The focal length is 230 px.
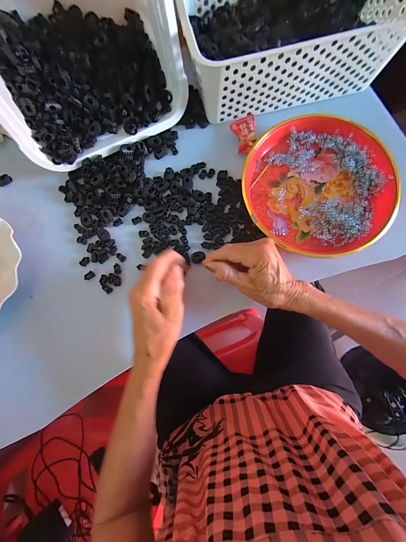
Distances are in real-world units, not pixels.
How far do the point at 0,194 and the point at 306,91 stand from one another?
51.3 cm

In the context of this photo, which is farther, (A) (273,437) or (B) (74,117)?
(B) (74,117)

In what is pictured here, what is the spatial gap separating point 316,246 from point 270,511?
311mm

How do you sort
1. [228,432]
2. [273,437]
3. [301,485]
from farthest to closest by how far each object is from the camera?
[228,432], [273,437], [301,485]

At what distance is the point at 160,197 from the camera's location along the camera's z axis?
1.204ft

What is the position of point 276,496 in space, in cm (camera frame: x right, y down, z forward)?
(6.5, 20.2, 20.7)

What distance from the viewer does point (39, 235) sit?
34.6 cm

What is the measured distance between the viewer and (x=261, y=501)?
0.678ft

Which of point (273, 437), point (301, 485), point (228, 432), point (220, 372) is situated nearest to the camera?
point (301, 485)

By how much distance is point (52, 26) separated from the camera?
12.41 inches

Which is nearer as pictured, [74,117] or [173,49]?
[173,49]

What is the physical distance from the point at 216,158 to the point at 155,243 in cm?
17.5

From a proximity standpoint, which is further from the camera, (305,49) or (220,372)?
(220,372)

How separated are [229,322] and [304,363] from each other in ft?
1.289

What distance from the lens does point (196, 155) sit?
1.283ft

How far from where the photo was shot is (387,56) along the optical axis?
33.8cm

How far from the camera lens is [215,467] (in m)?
0.266

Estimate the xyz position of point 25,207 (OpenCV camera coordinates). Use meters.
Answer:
(-0.283, -0.102, 0.368)

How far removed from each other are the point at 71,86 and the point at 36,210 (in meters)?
0.189

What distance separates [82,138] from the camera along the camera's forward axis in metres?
0.365

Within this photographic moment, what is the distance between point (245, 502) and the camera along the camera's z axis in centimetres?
21.1

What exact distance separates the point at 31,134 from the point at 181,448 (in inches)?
20.52

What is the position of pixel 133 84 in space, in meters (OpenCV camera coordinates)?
(-0.108, -0.290, 0.366)
